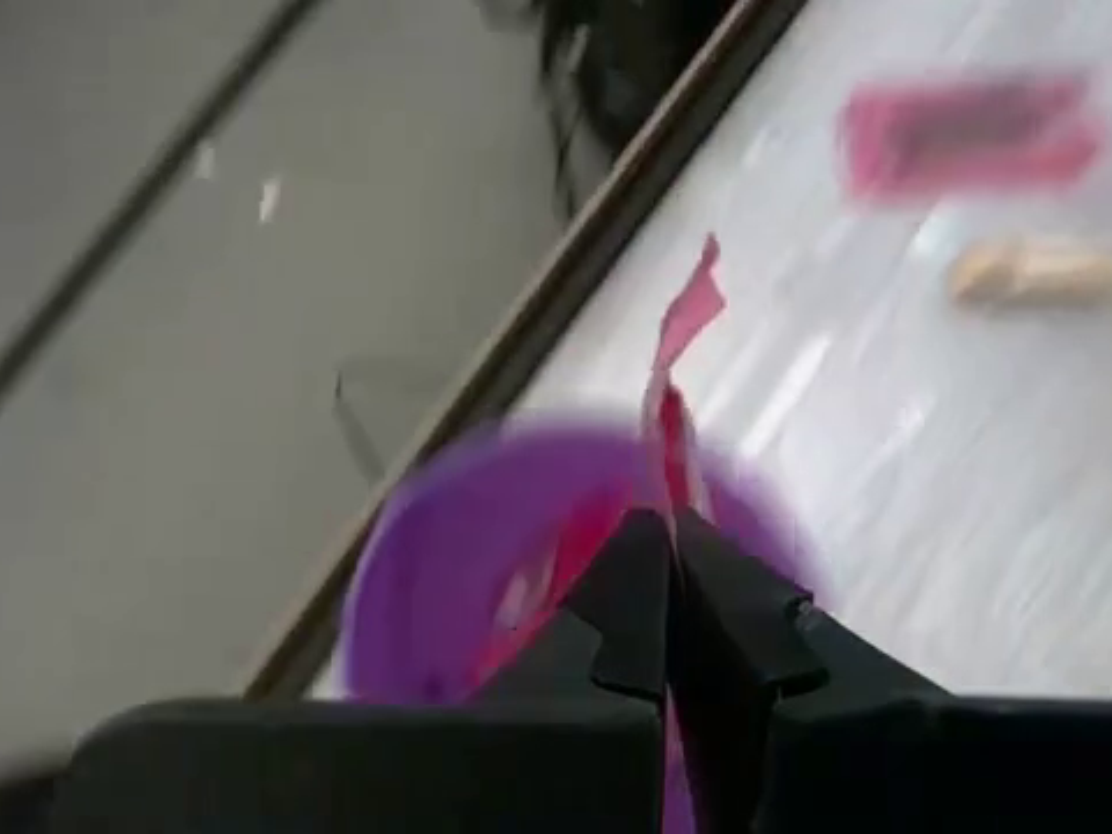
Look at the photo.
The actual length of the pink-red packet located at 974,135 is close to 11.6cm.
